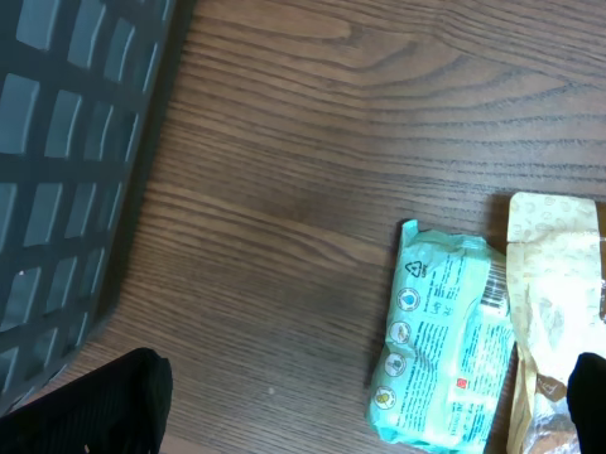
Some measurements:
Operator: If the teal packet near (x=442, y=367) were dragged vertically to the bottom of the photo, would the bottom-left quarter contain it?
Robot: no
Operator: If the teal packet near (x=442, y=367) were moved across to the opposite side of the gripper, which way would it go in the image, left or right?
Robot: left
